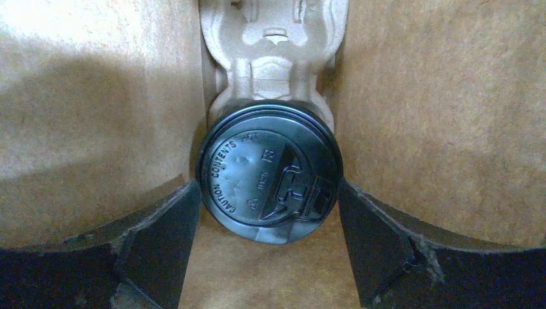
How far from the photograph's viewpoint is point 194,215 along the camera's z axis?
137mm

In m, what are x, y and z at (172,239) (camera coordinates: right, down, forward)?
(-0.038, 0.032, 0.106)

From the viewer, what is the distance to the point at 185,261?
124 mm

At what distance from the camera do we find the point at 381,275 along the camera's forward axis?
91 millimetres

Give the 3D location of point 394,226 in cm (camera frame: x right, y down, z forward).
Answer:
(3.8, 2.2, 8.5)

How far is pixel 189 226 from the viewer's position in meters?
0.129

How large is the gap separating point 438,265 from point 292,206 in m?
0.097

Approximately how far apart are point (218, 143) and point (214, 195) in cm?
2.9

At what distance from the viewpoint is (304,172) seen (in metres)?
0.150

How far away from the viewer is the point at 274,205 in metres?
0.154

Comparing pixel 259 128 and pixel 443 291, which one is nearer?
pixel 443 291

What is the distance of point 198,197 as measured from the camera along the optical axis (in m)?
0.144

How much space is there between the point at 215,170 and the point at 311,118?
59mm

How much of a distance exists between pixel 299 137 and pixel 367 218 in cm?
5.9

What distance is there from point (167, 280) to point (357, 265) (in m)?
0.075

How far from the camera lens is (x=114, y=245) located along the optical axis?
6.9cm

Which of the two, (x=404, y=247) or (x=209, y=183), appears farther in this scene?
(x=209, y=183)

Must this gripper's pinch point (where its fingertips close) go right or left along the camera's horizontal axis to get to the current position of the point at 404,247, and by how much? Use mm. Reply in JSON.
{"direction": "right", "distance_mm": 38}

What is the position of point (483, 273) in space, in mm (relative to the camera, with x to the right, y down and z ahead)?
(38, 21, 50)

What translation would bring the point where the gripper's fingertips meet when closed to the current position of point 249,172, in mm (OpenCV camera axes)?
(-10, -8, 2)

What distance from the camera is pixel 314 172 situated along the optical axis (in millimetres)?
150

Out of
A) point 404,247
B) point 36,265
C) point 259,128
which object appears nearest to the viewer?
point 36,265

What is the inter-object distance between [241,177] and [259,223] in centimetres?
2.8

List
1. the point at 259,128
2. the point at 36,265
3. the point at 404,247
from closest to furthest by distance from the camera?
1. the point at 36,265
2. the point at 404,247
3. the point at 259,128

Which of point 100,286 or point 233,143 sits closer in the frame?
point 100,286

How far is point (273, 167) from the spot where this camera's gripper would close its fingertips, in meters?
0.011
